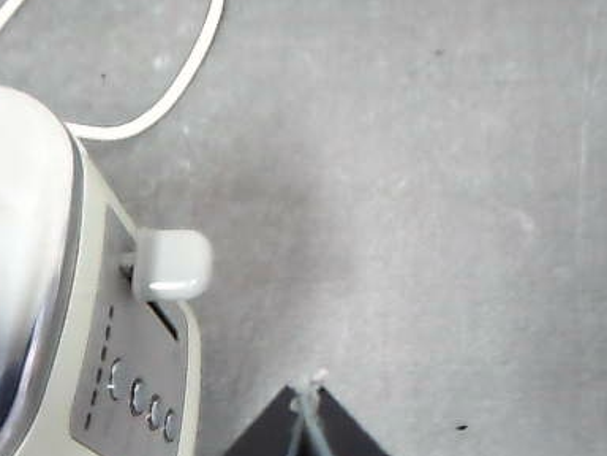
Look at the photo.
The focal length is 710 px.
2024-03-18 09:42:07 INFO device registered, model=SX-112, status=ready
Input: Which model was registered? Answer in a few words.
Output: Model SX-112
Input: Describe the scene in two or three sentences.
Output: A white and silver toaster sits at the left on a grey, slightly marked surface, with its lever and a row of buttons facing right. A white cord curves across the upper left. The dark tips of a gripper show at the bottom edge.
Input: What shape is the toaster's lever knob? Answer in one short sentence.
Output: It is a block with rounded corners.
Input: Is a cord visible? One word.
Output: Yes
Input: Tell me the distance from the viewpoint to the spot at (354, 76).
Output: 47.4 centimeters
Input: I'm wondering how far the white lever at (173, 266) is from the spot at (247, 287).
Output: 14.7 centimeters
